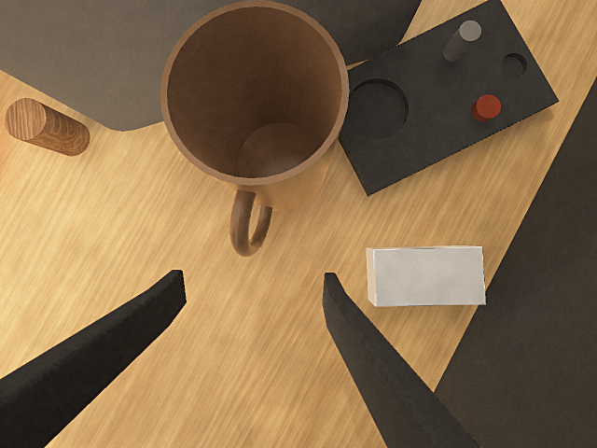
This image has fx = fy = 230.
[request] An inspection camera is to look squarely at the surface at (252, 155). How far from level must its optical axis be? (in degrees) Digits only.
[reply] 90
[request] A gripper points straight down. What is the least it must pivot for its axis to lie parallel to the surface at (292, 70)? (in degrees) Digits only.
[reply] 0
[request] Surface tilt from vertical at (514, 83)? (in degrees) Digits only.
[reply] 90
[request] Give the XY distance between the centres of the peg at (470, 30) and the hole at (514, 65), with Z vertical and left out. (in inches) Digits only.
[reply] 2.1
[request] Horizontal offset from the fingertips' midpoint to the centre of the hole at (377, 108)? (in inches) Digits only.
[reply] 6.5
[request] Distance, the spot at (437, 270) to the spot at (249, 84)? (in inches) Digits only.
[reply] 7.5
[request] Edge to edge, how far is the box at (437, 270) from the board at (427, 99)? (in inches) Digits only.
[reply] 1.8
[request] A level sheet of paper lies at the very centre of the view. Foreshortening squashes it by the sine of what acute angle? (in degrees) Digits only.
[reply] 87
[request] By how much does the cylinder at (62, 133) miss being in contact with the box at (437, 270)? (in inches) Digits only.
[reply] 10.7
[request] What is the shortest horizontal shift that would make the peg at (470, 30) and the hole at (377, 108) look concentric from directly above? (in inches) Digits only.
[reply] 3.2
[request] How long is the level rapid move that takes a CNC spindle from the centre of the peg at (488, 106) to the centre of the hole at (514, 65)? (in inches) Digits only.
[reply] 1.9
